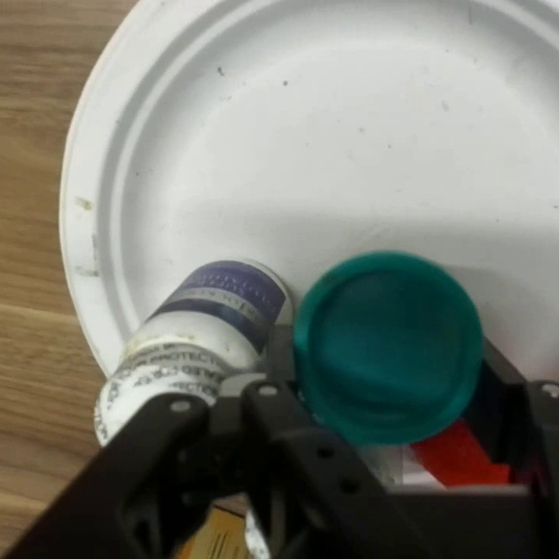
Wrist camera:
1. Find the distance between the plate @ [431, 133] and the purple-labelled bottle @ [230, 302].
0.09 m
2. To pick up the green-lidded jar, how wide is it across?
0.05 m
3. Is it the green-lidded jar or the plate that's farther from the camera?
the plate
